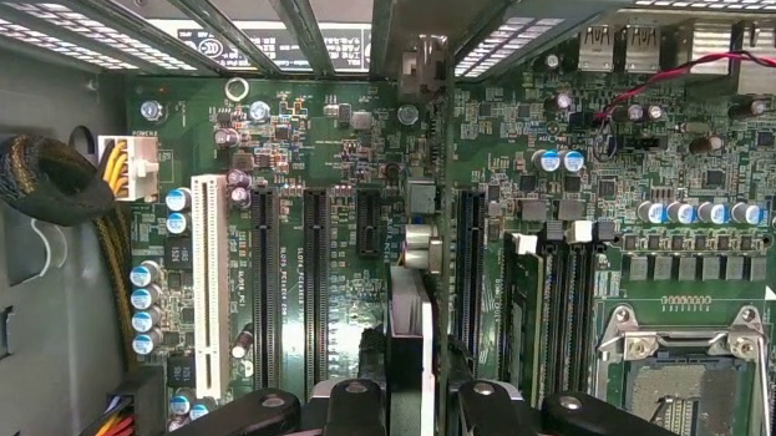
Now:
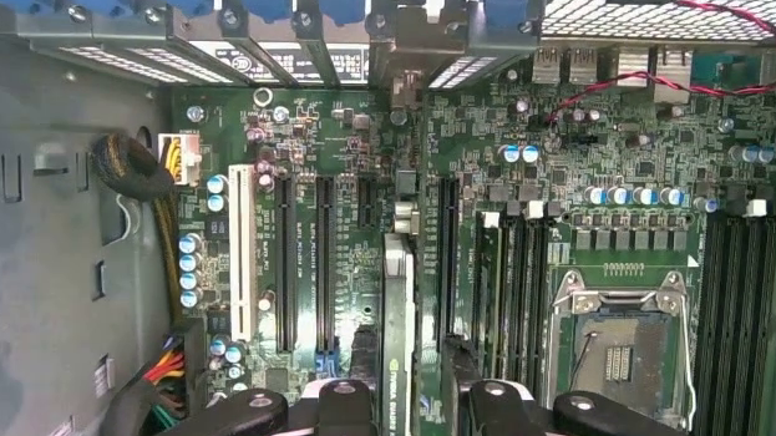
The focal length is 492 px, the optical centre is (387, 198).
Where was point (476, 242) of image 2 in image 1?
[504, 270]
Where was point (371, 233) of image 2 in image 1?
[373, 261]
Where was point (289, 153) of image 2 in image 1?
[270, 160]
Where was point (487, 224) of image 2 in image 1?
[521, 250]
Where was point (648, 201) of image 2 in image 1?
[719, 219]
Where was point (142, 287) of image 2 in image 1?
[79, 332]
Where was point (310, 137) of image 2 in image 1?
[297, 140]
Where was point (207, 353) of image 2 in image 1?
[167, 411]
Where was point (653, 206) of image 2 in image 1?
[723, 225]
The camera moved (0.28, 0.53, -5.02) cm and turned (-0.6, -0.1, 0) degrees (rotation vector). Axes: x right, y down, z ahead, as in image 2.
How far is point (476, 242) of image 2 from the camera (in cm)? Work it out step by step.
Match in image 1: (504, 270)
Lens distortion: small
With the camera's turn undone = (504, 270) rotated by (0.6, 0.1, 0) degrees = (505, 265)
Parallax in x = 505 - 476 = 29 px
Pixels from centre = 505 - 387 = 118 px
Depth = (focal length * move right - pixels from centre * move ahead) / parallax = (492 * 0.28 - 118 * (-5.02)) / 29 = (137.76 - (-592.36)) / 29 = 730.12 / 29 = 25.2 cm
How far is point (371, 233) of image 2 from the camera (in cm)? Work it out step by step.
Match in image 1: (373, 261)
Lens distortion: small
With the camera's turn undone = (373, 261) rotated by (0.6, 0.1, 0) degrees = (374, 256)
Parallax in y = 256 - 233 = 23 px
Pixels from centre = 256 - 198 = 58 px
Depth = (focal length * move down - pixels from centre * move ahead) / parallax = (492 * 0.53 - 58 * (-5.02)) / 23 = (260.76 - (-291.16)) / 23 = 551.92 / 23 = 24.0 cm
